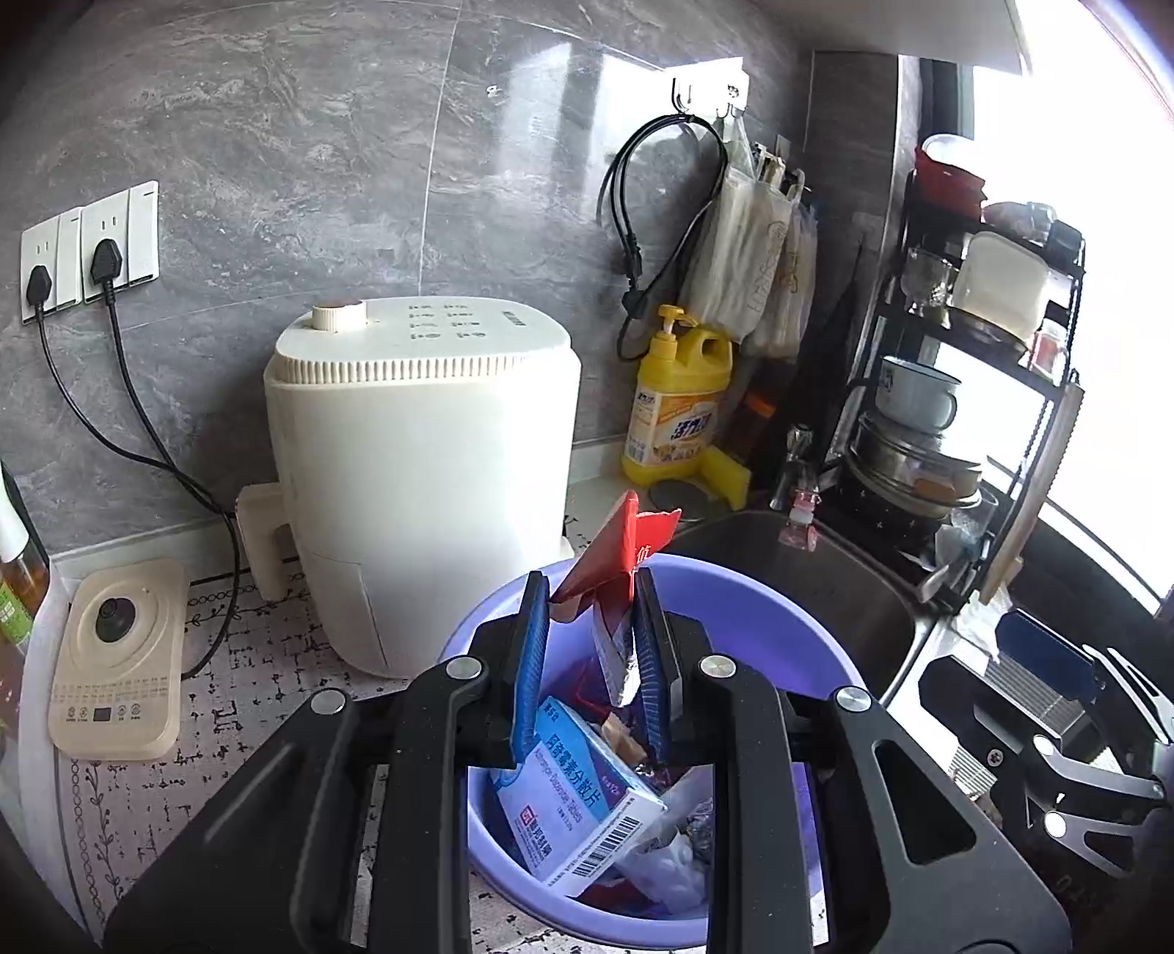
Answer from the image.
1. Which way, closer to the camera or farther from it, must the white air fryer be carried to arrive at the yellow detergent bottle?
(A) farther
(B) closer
(A) farther
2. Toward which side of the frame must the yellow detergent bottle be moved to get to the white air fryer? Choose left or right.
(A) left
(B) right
(A) left
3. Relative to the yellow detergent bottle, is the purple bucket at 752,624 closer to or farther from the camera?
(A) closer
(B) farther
(A) closer
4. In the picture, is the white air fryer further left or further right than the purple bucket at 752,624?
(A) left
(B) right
(A) left
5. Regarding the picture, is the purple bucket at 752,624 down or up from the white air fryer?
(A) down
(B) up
(A) down
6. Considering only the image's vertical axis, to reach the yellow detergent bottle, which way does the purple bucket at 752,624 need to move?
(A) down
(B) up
(B) up
